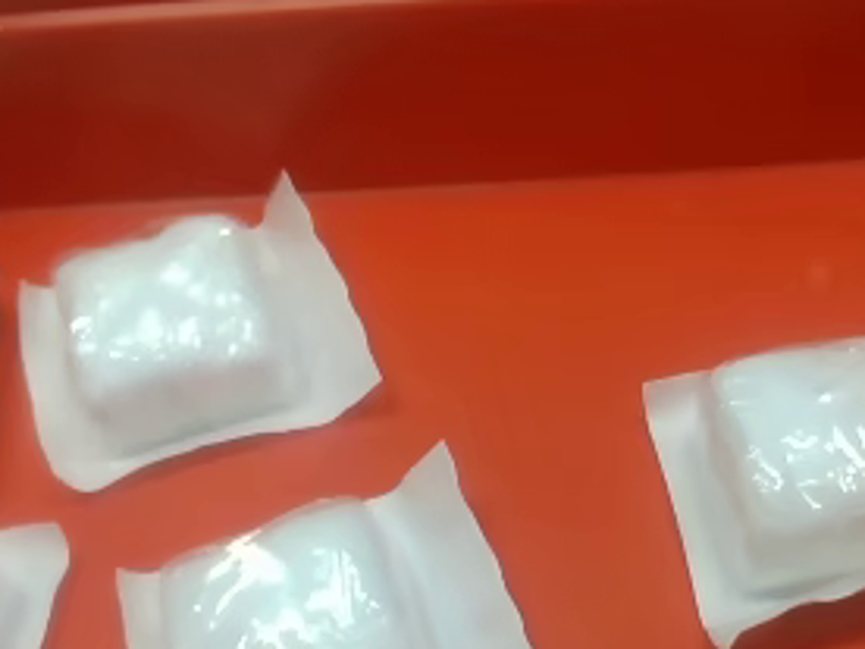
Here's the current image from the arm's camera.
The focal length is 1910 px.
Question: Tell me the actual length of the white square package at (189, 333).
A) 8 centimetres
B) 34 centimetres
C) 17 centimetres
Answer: A

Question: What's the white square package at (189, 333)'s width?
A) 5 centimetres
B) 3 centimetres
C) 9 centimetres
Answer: A

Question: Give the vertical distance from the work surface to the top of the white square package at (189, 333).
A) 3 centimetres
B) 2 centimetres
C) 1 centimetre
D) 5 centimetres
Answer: A

